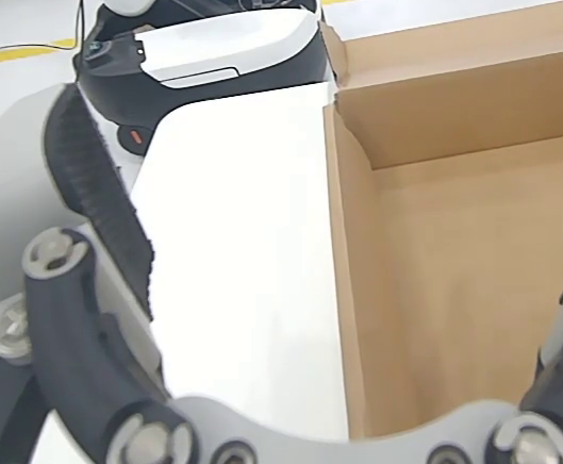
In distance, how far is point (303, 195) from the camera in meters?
0.391

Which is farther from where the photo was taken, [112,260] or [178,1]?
[178,1]

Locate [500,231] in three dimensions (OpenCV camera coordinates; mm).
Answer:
(137, 1, 315)

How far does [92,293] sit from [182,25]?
4.555ft

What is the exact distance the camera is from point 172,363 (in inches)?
13.31

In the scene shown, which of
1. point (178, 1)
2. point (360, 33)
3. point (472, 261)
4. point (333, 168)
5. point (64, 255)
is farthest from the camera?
point (360, 33)

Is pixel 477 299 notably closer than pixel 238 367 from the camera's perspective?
Yes

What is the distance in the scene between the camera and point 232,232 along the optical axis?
38.6 centimetres

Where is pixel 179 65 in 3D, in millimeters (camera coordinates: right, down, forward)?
(-257, -407, 1241)

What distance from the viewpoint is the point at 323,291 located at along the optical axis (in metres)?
0.338

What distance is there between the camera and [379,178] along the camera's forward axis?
36.8 centimetres

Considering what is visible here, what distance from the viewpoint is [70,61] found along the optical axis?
2.051 m

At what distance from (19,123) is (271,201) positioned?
0.995 feet

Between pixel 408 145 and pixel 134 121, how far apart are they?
3.858 ft

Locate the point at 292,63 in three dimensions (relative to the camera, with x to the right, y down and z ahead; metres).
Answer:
(0.023, -0.424, 1.256)

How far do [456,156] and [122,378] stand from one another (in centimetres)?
33.0

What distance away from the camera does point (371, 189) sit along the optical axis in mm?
354

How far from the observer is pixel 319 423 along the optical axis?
0.290m

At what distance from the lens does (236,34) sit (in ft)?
4.180

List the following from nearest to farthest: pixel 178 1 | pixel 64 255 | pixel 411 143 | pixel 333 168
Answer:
1. pixel 64 255
2. pixel 333 168
3. pixel 411 143
4. pixel 178 1

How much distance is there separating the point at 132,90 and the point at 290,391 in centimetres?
116.7

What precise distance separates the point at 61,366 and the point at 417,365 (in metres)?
0.238

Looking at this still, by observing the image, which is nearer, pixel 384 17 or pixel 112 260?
pixel 112 260
